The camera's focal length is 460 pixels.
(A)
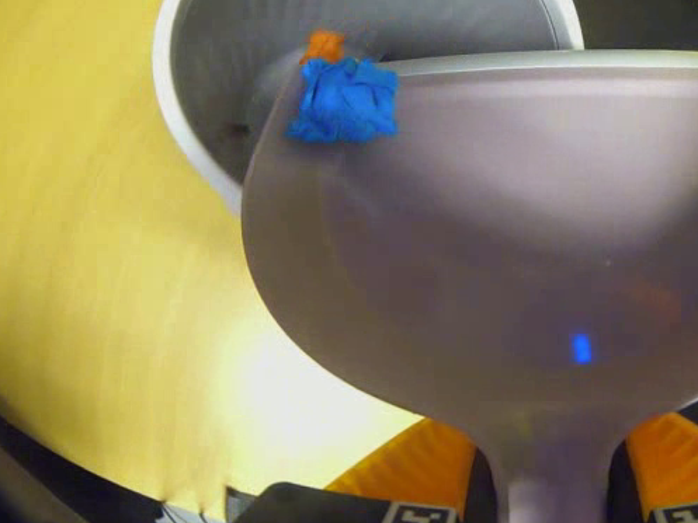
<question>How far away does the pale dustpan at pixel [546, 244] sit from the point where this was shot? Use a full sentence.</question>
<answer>Looking through the camera, the pale dustpan at pixel [546, 244] is about 15.7 cm away.</answer>
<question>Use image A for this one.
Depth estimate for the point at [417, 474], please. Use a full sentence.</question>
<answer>Along the camera's viewing axis, the point at [417, 474] is 10.2 cm out.</answer>
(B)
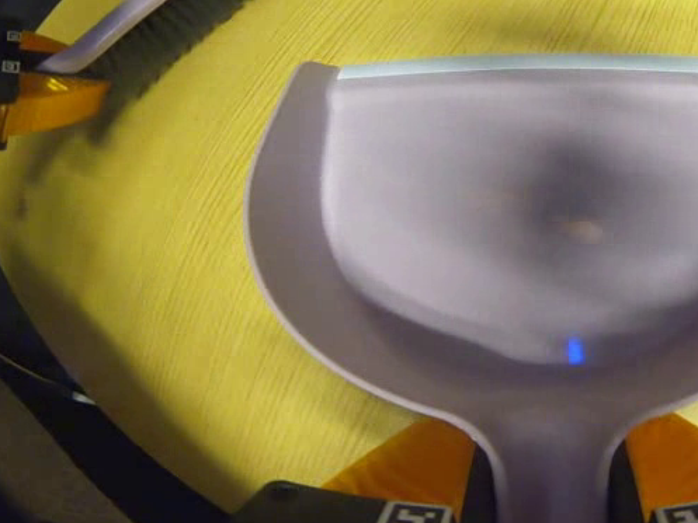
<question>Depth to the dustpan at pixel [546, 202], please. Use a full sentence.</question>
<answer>The distance between the lens and the dustpan at pixel [546, 202] is 15.2 cm.</answer>
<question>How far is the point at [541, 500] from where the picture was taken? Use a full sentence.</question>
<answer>The distance from the camera to the point at [541, 500] is 9.1 cm.</answer>
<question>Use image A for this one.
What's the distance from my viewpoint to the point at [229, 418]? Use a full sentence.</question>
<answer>The picture puts the point at [229, 418] at a depth of 40.2 cm.</answer>
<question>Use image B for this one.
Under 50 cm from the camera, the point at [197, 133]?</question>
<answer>Yes.</answer>
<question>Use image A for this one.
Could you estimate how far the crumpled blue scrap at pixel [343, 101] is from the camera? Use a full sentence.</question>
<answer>The estimated depth of the crumpled blue scrap at pixel [343, 101] from the camera is 17.3 cm.</answer>
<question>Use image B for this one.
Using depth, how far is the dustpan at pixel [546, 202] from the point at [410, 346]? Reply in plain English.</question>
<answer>Straight-line distance, the dustpan at pixel [546, 202] to the point at [410, 346]: 8.0 cm.</answer>
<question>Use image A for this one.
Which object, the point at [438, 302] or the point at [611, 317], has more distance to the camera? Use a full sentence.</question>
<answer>Comparing how far the point at [438, 302] and the point at [611, 317] are from the camera, the farther is the point at [438, 302].</answer>
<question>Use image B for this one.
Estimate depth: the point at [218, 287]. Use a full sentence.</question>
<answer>The point at [218, 287] lies at roughly 21.9 cm from the camera.</answer>
